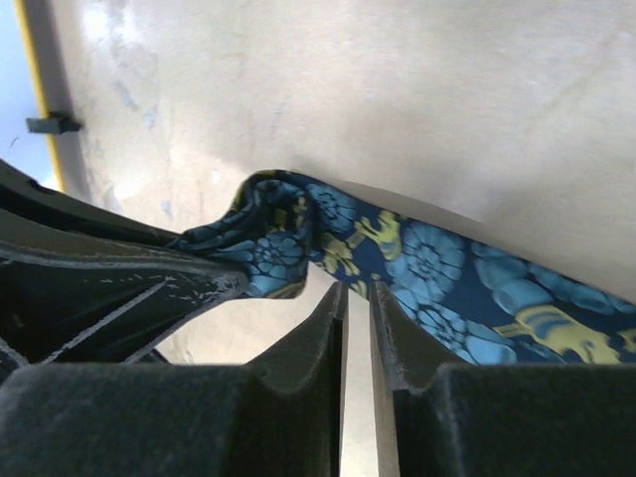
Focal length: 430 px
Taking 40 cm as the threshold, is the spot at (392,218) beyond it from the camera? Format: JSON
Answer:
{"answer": false}
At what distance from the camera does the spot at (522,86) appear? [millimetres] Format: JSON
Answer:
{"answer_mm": 140}
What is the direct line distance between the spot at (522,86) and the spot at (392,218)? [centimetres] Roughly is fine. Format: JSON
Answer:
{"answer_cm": 7}
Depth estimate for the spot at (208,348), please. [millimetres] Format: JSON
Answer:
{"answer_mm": 379}
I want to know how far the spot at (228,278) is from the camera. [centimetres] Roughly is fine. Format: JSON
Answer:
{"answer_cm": 19}
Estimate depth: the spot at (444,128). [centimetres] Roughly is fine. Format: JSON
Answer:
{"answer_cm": 17}
